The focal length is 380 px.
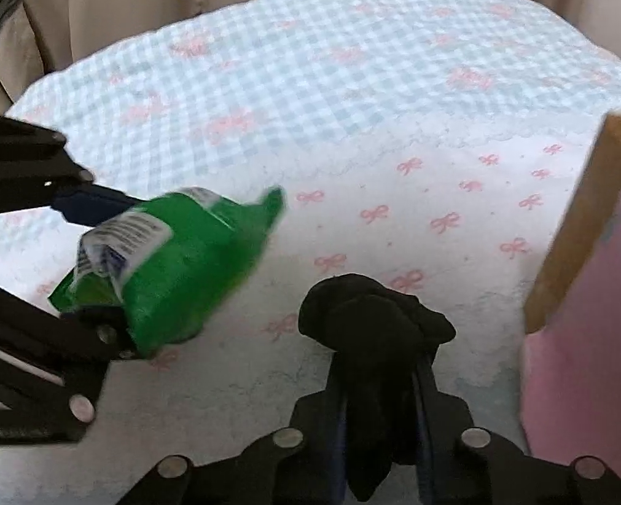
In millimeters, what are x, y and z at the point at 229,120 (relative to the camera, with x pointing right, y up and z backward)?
(-65, 101, -276)

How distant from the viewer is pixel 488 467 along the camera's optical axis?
6.0 centimetres

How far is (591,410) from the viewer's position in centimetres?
7.9

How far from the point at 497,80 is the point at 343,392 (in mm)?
310

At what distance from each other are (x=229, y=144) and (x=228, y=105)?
57 mm

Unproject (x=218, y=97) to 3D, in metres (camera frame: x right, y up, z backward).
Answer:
(-0.082, 0.131, -0.300)

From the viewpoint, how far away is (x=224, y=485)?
68mm

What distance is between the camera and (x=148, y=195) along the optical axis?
0.765ft

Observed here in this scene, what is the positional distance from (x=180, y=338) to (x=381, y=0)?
1.418 ft

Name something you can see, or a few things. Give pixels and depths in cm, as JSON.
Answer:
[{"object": "black sock", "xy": [374, 343], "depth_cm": 10.8}, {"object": "bedspread", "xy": [352, 78], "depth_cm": 29.1}]

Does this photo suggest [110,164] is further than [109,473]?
Yes

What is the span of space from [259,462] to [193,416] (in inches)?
3.16

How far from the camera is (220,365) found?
0.15 metres

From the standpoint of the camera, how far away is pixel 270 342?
0.508ft

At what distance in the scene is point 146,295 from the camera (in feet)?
0.37

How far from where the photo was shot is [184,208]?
13.1 cm

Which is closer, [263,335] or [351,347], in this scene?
[351,347]

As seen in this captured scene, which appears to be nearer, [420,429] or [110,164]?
[420,429]
